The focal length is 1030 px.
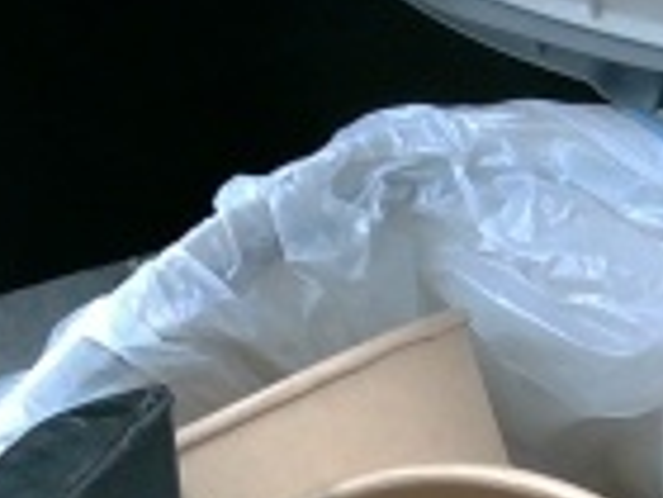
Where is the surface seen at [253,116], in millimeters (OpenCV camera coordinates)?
(-88, -157, 1303)

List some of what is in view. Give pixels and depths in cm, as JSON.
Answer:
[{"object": "thin plastic bag", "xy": [636, 282], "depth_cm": 22.7}]

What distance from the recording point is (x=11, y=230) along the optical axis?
51.54 inches

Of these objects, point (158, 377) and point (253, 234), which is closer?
point (158, 377)

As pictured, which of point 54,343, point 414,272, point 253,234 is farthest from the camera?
point 414,272

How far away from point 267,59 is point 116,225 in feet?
0.931

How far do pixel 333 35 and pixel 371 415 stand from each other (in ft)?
3.664

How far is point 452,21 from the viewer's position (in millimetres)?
250

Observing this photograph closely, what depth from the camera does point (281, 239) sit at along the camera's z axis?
23.5 centimetres

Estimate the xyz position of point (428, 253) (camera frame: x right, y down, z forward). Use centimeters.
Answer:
(2.4, 0.1, 25.3)

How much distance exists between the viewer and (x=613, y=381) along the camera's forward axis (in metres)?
0.234

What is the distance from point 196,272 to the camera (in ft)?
0.729

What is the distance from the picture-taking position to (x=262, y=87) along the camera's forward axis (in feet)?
4.204

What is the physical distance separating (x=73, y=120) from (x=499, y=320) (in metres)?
1.063

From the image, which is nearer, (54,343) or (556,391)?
(54,343)

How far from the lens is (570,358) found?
0.237 meters

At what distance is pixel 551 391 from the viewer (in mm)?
243

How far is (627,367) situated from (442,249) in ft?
0.175
